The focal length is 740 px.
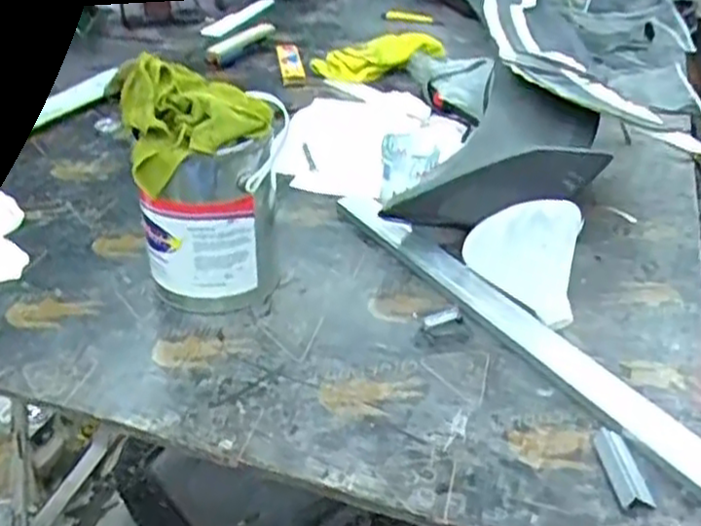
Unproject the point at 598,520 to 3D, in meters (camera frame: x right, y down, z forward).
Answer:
(0.219, 0.228, 0.654)

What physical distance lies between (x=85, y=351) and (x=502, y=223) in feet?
1.665

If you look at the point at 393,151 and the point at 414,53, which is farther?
the point at 414,53

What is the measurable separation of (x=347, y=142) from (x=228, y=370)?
62.7 centimetres

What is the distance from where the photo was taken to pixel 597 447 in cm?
72.1

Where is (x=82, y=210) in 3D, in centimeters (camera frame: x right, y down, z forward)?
(-41.0, -8.0, 112.9)

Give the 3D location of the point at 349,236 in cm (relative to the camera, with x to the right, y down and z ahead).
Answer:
(-0.2, -3.8, 106.2)

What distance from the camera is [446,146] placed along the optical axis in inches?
56.51

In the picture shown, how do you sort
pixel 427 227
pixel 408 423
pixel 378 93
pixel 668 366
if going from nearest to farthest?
pixel 408 423 → pixel 668 366 → pixel 427 227 → pixel 378 93

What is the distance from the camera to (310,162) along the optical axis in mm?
1292

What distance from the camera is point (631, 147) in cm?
127.8

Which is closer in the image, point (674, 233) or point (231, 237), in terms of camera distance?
point (231, 237)

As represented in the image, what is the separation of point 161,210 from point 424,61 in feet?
3.357

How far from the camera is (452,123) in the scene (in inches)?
56.86

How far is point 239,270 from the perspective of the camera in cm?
89.1

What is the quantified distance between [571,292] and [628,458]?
11.03 inches

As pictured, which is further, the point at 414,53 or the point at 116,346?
the point at 414,53

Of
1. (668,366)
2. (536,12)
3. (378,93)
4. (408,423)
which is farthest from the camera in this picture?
(536,12)

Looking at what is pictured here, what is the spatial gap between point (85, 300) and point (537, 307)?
0.585 m

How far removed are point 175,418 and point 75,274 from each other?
1.067 feet

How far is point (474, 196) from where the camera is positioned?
1027 millimetres

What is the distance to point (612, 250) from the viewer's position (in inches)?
39.86

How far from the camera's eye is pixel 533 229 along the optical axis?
2.906 feet
